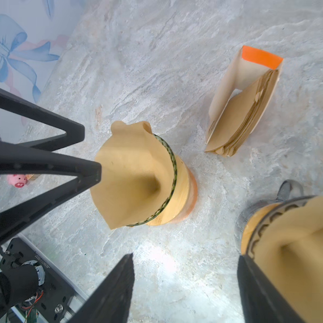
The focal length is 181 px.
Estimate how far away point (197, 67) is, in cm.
37.6
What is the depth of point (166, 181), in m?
0.214
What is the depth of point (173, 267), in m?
0.321
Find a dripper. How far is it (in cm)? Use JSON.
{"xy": [180, 192], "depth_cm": 23.6}
